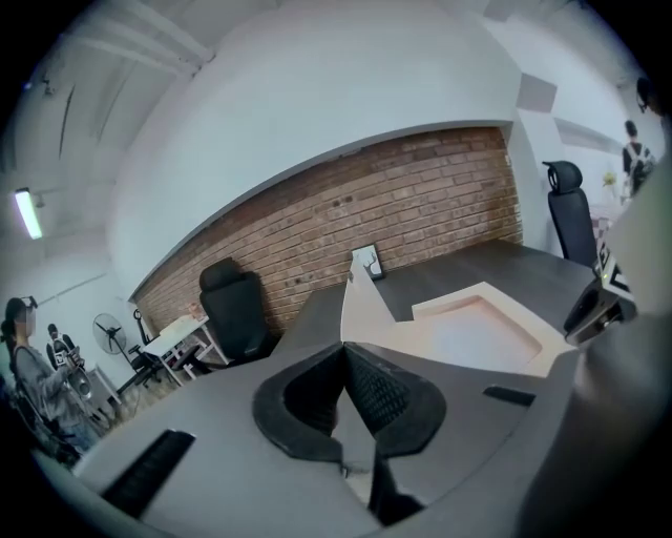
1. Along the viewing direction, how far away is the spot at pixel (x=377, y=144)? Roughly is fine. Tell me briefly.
Roughly 67 cm.
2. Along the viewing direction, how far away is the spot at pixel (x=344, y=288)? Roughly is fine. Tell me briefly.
Roughly 84 cm.
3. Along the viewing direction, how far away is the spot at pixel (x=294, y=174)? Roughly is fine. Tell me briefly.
Roughly 78 cm.
